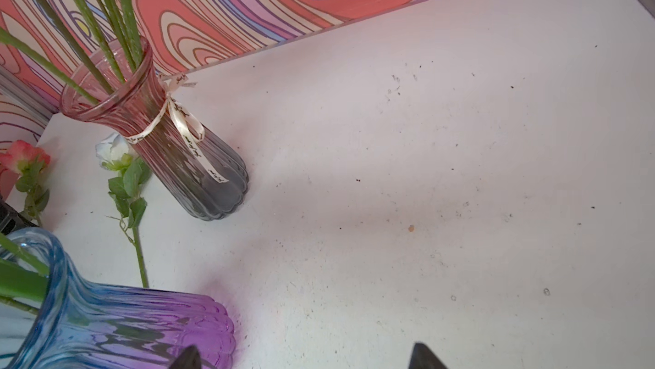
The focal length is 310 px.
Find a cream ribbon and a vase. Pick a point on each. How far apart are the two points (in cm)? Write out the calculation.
Cream ribbon: at (190, 127), depth ≈ 33.3 cm
Vase: at (206, 181), depth ≈ 37.3 cm
Difference across the image ≈ 5.4 cm
Depth difference = 37.3 - 33.3 = 4.0 cm
Straight-line distance = √(difference across the image² + depth difference²) = √(5.4² + 4.0²) = 6.7 cm
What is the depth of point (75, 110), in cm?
27.0
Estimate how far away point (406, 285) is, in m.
0.317
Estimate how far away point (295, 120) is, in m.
0.484
